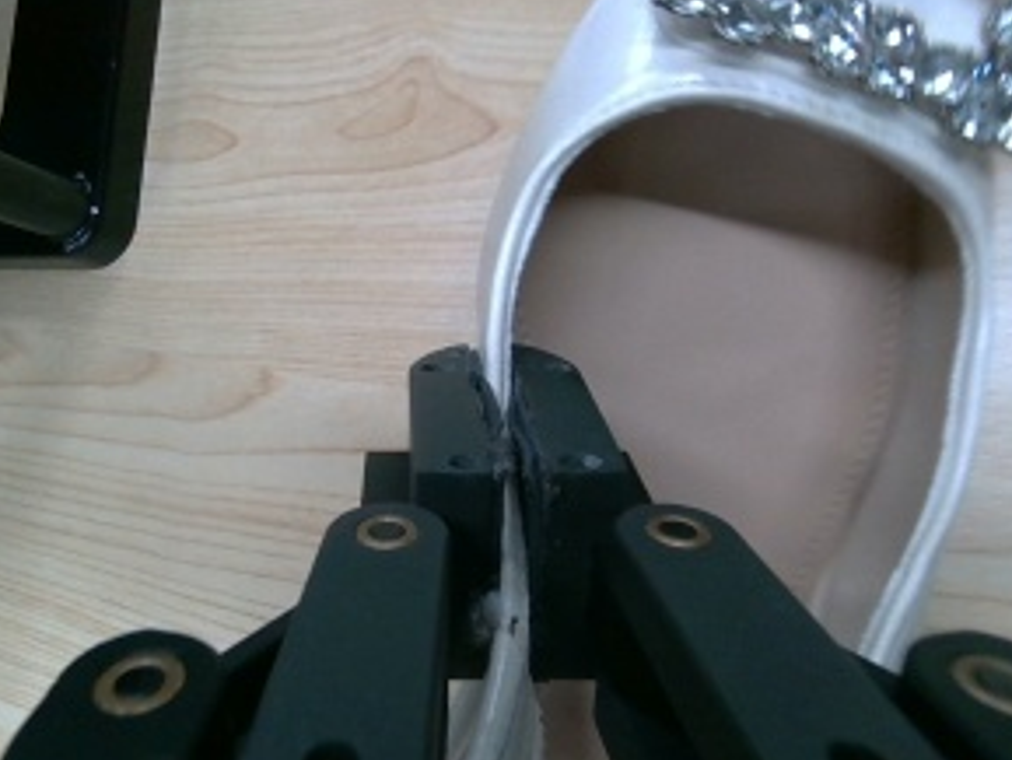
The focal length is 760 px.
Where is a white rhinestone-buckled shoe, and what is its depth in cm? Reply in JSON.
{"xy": [740, 246], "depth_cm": 14.0}
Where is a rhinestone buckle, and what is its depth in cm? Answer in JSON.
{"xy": [982, 85], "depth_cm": 9.5}
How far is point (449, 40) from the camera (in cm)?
17.3
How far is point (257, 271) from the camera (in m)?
0.184
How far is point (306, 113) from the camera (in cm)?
18.4
